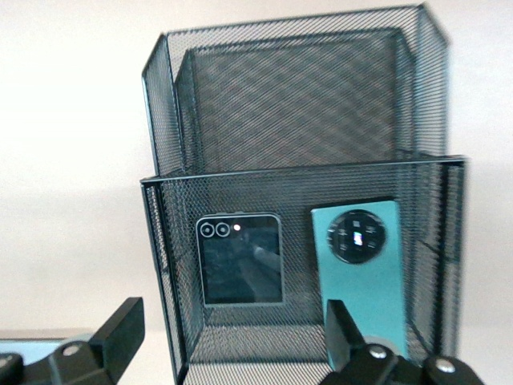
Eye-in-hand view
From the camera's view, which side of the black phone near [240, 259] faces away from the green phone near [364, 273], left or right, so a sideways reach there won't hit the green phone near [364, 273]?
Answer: Left.
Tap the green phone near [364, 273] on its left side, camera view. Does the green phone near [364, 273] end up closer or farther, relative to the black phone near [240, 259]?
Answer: Farther.
